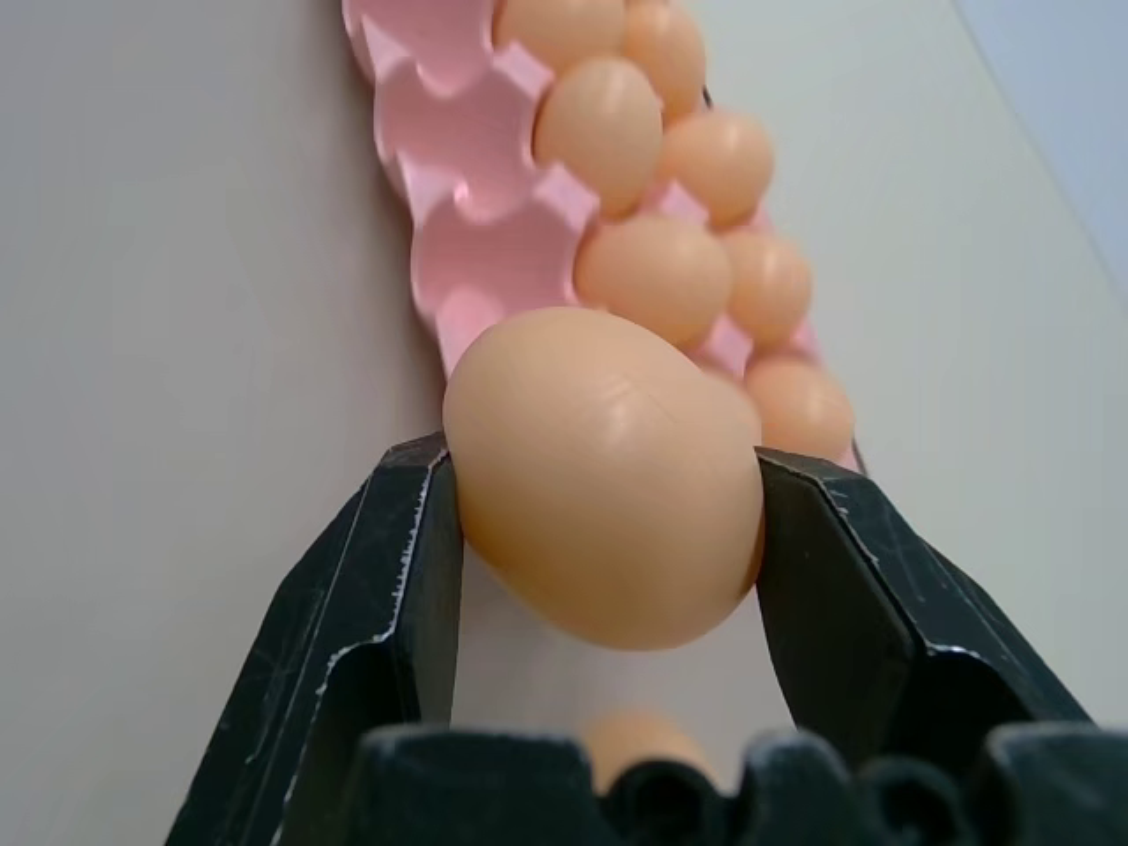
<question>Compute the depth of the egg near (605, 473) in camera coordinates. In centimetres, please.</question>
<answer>8.2 centimetres</answer>
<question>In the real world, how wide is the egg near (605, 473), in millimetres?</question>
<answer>39 millimetres</answer>
